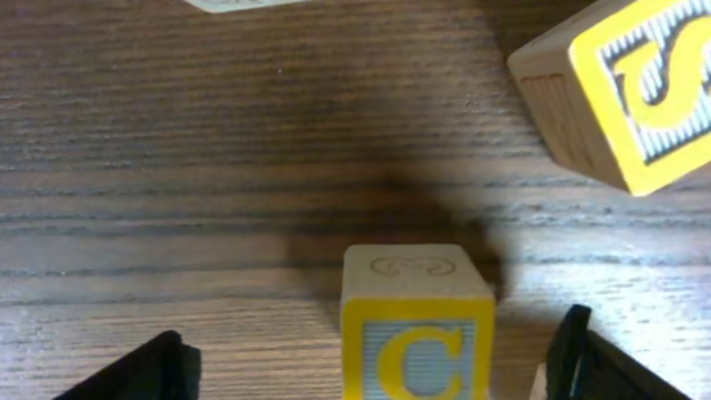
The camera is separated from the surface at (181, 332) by 118mm.
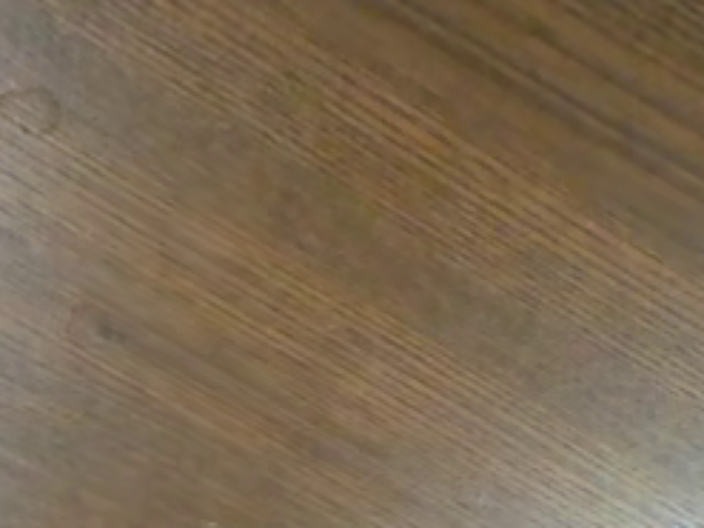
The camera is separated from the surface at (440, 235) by 206mm.
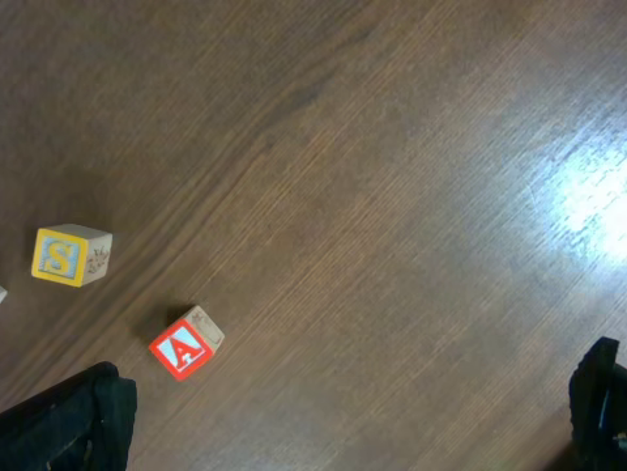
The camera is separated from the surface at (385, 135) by 278mm.
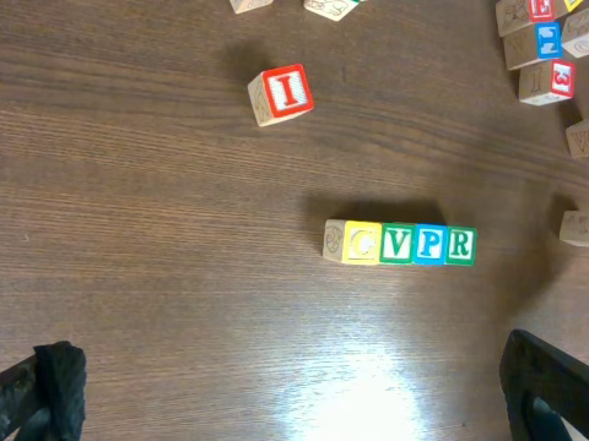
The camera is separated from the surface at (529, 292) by 394mm.
